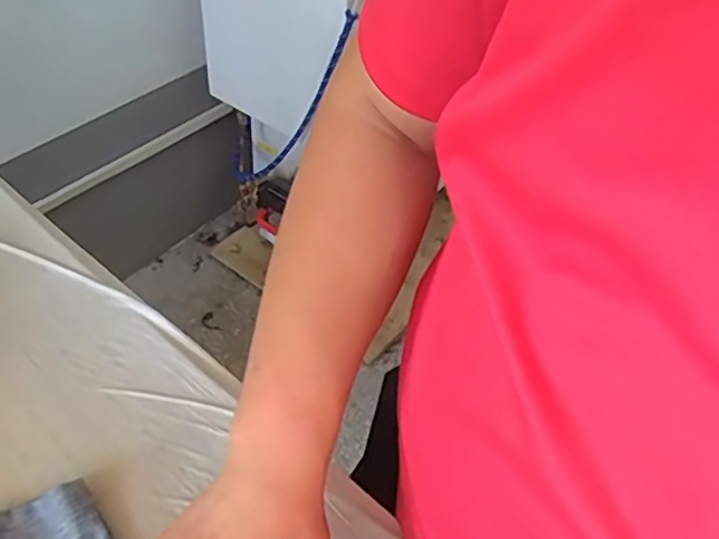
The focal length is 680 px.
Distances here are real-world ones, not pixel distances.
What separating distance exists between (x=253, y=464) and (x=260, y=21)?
1.150 metres

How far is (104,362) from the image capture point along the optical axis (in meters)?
0.548

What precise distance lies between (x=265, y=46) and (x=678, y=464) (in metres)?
1.293

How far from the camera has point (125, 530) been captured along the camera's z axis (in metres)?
0.455

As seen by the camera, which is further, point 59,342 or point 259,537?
point 59,342

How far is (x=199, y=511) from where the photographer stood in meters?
0.382

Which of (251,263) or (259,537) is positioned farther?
(251,263)

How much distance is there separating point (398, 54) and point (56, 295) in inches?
15.63

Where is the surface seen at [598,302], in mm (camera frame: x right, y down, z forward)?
(87, 12, 255)

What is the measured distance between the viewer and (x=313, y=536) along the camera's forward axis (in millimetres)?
367

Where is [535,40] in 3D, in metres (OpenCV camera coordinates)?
(0.064, -0.084, 0.248)

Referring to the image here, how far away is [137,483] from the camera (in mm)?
479

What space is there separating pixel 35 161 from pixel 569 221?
1199 millimetres

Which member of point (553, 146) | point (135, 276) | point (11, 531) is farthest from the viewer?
point (135, 276)

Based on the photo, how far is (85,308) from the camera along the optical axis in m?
0.585

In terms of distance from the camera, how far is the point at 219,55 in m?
1.318

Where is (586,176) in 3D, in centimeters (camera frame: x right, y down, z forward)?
(8.0, -3.3, 24.5)

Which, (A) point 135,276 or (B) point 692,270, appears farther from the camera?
(A) point 135,276

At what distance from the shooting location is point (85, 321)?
0.576m

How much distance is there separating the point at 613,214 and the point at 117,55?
3.902ft

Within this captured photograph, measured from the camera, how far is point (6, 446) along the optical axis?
0.494m

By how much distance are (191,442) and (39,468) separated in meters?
0.110

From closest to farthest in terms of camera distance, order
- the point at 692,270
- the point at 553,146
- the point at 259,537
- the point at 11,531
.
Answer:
the point at 692,270 → the point at 553,146 → the point at 259,537 → the point at 11,531
